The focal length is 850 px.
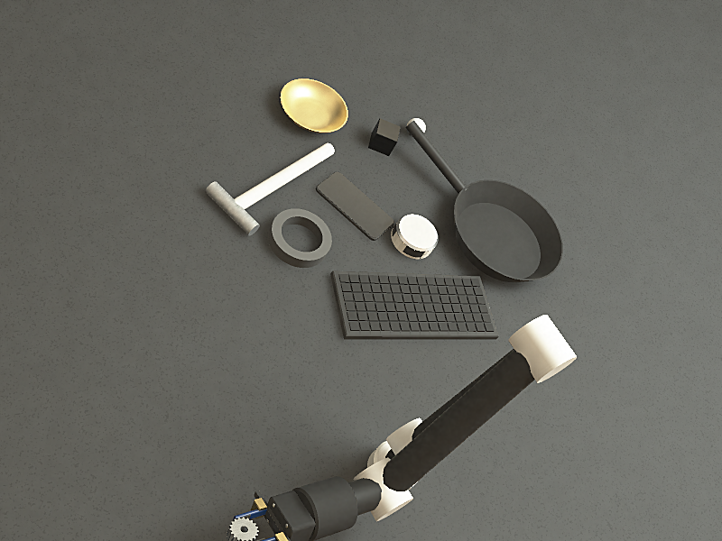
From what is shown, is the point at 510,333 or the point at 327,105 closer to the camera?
the point at 510,333

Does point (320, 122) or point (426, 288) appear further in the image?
point (320, 122)

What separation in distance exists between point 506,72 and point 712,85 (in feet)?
2.289

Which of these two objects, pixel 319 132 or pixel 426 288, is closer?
pixel 426 288

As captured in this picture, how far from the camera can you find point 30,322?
1245 millimetres

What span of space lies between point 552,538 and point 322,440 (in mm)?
407

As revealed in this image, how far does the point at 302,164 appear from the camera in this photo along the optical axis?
1581 millimetres

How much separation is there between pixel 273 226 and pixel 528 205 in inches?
22.20

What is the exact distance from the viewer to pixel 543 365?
1067mm

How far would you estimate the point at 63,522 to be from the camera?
111.2 cm

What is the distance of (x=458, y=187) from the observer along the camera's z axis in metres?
1.680

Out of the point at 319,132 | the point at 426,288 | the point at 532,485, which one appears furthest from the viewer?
the point at 319,132

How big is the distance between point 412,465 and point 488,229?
0.669m

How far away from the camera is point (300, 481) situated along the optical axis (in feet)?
4.145

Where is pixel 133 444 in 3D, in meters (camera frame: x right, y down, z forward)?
(-0.321, 0.246, 1.201)

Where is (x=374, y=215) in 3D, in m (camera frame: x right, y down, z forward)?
(0.025, -0.102, 1.599)

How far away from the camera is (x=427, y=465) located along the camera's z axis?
115.4 cm

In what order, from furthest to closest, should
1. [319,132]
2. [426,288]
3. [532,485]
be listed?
1. [319,132]
2. [426,288]
3. [532,485]

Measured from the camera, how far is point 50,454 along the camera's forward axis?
1.152m

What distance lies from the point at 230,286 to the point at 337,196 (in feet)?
0.989

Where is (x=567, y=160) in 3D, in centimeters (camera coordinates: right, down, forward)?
(46.5, -24.9, 192.0)

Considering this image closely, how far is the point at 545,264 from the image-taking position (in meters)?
1.681

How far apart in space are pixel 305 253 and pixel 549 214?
549 millimetres
